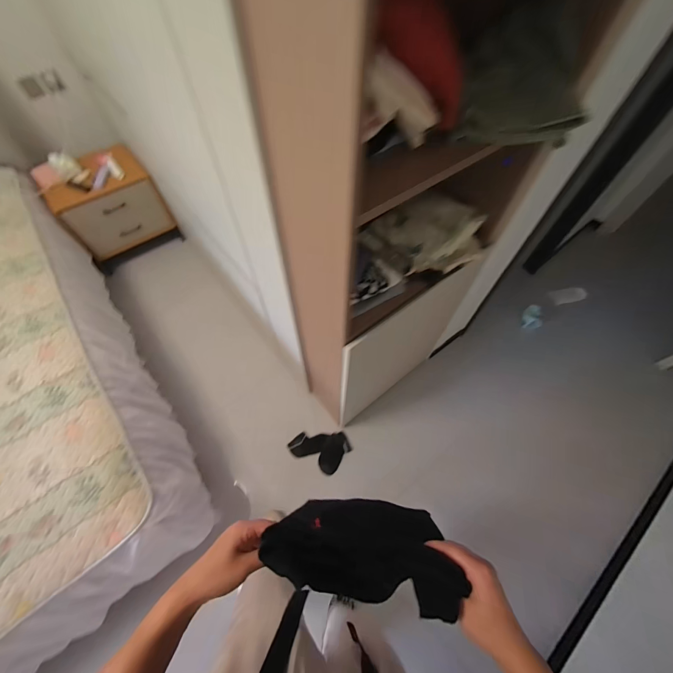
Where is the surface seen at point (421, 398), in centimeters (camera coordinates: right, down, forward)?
(51.8, 37.3, 182.5)

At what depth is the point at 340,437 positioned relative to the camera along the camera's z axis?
4.587 feet

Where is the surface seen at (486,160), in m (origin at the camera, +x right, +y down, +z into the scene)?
(0.374, -0.439, 0.753)

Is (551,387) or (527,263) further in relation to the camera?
(527,263)

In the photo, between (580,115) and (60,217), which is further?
(60,217)

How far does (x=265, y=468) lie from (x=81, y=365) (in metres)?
0.82

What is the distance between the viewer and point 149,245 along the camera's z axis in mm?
1918

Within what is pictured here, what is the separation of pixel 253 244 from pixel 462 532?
1.70 m

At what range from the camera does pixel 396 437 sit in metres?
1.44

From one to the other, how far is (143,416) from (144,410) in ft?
0.11

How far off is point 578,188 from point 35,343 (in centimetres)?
246.6

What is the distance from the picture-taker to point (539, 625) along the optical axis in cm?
123.6

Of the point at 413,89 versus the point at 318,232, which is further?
the point at 318,232

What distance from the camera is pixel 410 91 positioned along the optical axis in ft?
1.33

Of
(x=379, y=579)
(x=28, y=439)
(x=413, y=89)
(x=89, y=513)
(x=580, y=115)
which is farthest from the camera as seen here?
(x=28, y=439)

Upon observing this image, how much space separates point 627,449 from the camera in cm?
121.2

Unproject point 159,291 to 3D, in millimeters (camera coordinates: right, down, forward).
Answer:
(-982, -247, 1674)

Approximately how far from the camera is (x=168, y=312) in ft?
5.43

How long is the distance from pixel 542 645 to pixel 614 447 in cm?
84.2

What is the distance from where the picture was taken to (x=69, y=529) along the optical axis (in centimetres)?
75.2

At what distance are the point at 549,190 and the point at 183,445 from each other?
1.50m

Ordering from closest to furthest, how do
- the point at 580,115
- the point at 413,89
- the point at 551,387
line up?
the point at 413,89, the point at 580,115, the point at 551,387

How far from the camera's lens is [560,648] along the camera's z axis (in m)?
1.12
